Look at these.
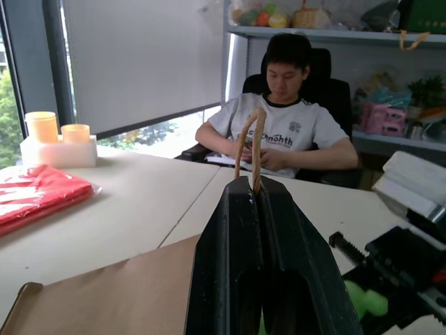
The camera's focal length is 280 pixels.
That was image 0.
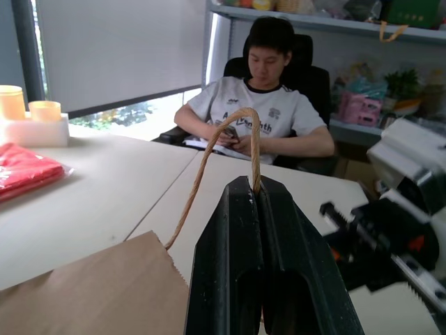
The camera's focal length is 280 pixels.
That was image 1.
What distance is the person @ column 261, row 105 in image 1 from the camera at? 42.6 inches
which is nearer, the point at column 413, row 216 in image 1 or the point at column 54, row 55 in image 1 the point at column 413, row 216 in image 1
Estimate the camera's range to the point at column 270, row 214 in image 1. 2.8 inches
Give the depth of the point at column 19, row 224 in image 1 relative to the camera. 15.1 inches
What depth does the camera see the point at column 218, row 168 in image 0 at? 28.3 inches
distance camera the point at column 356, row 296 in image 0 7.0 inches
